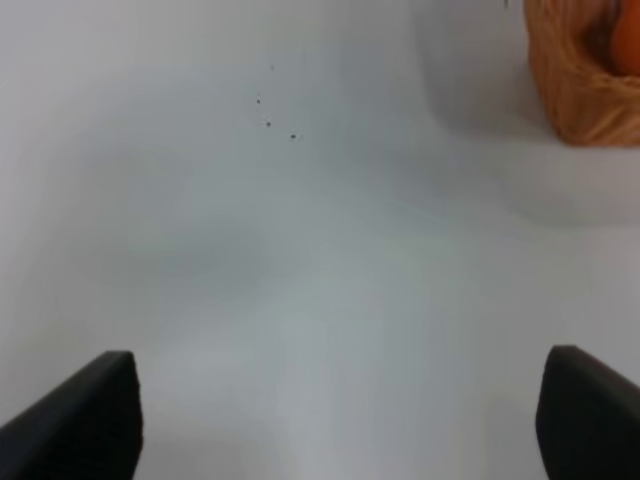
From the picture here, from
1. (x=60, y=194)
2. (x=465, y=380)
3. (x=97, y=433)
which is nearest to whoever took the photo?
(x=97, y=433)

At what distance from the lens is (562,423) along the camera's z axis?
10.5cm

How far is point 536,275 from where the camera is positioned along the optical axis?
0.419 m

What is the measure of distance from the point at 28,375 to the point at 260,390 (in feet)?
0.475

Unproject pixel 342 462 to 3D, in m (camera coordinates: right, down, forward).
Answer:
(0.010, 0.127, 0.354)

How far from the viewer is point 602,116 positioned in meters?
0.423

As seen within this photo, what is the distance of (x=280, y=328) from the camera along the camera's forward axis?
398 millimetres

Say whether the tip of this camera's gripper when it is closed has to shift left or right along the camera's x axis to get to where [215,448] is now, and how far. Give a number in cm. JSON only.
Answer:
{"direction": "left", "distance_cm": 6.8}

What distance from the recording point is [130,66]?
1.710 feet

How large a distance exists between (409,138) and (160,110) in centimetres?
20.3

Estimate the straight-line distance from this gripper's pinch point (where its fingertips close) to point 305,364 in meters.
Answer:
0.266

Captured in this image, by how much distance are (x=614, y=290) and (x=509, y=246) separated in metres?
0.073

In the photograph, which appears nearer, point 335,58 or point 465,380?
point 465,380

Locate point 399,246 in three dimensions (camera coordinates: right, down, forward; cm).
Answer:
(5.3, 0.2, 43.0)

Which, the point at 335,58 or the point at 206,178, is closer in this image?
the point at 206,178

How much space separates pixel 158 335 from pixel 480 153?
10.82 inches

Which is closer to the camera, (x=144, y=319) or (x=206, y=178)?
(x=144, y=319)

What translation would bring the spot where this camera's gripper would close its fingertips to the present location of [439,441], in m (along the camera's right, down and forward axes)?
(0.064, 0.087, 0.237)

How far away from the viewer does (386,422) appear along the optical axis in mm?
367

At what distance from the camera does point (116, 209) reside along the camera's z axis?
44.6 centimetres

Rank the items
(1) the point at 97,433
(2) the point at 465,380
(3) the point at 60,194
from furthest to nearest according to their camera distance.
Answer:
(3) the point at 60,194 → (2) the point at 465,380 → (1) the point at 97,433

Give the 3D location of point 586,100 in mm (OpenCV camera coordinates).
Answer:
(176, -97, 412)

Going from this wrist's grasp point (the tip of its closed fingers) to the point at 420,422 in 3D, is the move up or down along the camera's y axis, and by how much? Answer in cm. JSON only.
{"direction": "down", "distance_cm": 7.7}

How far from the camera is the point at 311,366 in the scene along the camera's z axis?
1.261 feet

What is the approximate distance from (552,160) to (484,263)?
0.111 m

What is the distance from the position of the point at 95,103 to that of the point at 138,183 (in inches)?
3.68

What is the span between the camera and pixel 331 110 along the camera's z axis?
49.7 cm
